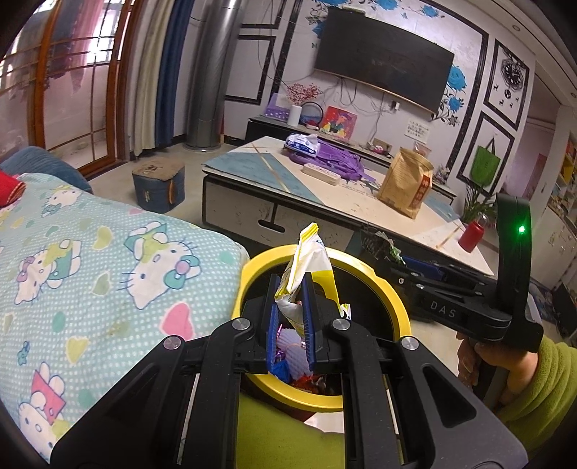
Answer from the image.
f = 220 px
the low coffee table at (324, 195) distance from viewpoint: 0.784m
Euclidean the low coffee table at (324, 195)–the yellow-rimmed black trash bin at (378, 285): 0.487m
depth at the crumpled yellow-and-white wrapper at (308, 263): 0.126m
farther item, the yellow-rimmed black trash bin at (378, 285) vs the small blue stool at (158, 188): the small blue stool
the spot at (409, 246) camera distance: 0.698m
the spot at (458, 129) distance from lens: 1.547m
